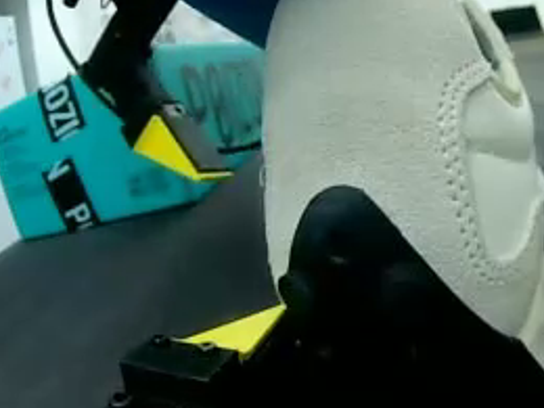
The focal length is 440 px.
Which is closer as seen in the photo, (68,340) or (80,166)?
(68,340)

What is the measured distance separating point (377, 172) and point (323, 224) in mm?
16

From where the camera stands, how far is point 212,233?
0.342m

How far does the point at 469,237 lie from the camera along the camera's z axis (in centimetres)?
8.1

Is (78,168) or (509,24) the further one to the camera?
(509,24)

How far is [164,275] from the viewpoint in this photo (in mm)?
287

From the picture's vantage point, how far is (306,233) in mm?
94

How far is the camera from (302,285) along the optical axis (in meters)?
0.094

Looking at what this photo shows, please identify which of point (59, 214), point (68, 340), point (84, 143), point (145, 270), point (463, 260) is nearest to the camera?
point (463, 260)

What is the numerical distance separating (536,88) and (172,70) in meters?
3.100

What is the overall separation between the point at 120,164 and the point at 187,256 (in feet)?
0.579

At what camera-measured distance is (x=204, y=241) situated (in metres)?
0.327

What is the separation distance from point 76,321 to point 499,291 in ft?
0.821

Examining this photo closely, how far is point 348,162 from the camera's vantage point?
8.9 cm

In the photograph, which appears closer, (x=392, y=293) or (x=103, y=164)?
(x=392, y=293)

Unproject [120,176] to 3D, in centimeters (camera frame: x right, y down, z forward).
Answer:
(-16.0, -2.3, 44.2)

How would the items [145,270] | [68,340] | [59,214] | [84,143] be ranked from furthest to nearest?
[59,214] → [84,143] → [145,270] → [68,340]

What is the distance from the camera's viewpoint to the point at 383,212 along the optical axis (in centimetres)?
8.6

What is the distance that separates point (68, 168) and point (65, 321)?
0.800 ft

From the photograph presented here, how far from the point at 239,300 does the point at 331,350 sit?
0.457 ft

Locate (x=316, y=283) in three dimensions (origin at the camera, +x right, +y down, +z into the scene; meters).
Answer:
(0.009, 0.017, 0.093)

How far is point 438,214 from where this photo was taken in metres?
0.082

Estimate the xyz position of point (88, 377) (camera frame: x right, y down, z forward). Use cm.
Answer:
(-9.4, 8.2, 19.0)
